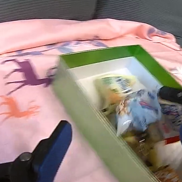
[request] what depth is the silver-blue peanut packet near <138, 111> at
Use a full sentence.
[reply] Measured from the camera, the silver-blue peanut packet near <138, 111> is 221 millimetres away.
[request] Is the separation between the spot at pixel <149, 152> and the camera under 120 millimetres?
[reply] No.
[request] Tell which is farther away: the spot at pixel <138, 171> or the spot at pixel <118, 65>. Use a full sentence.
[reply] Comparing the spot at pixel <138, 171> with the spot at pixel <118, 65>, the object at greater depth is the spot at pixel <118, 65>.
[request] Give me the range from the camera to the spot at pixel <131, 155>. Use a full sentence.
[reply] By my estimate, the spot at pixel <131, 155> is 173 millimetres from the camera.
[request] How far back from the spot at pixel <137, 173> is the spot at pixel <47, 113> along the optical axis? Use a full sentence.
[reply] The range offset of the spot at pixel <47, 113> beyond the spot at pixel <137, 173> is 93 millimetres.
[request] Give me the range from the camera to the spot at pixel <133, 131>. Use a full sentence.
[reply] The spot at pixel <133, 131> has a depth from the camera of 223 millimetres.
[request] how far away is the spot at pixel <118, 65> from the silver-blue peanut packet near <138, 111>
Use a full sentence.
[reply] Taking depth into account, the silver-blue peanut packet near <138, 111> and the spot at pixel <118, 65> are 171 millimetres apart.
